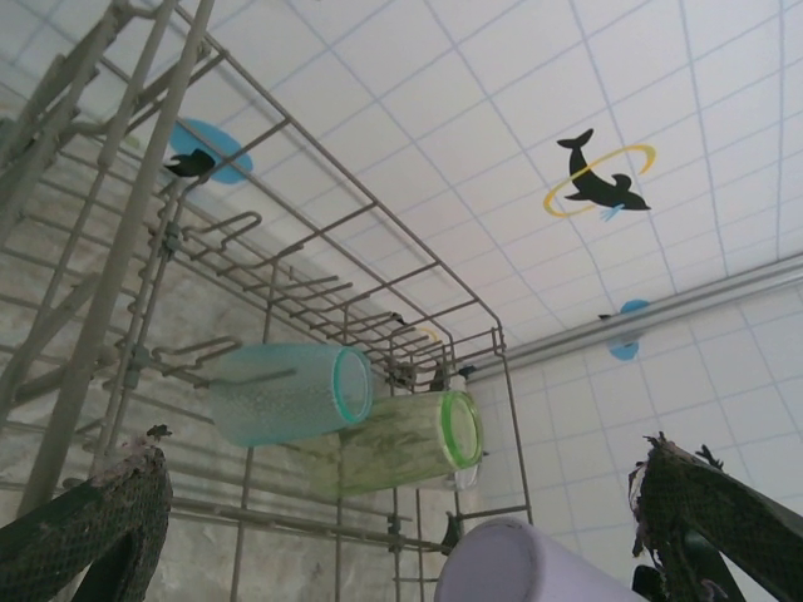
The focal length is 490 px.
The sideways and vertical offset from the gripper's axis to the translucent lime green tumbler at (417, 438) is 1.1 centimeters right and 19.0 centimeters down.
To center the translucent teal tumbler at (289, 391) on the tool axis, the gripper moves 7.7 centimeters left and 13.2 centimeters down.
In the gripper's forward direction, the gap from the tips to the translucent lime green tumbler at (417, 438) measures 21.5 centimeters.
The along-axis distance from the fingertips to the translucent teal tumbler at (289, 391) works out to 19.6 centimeters.
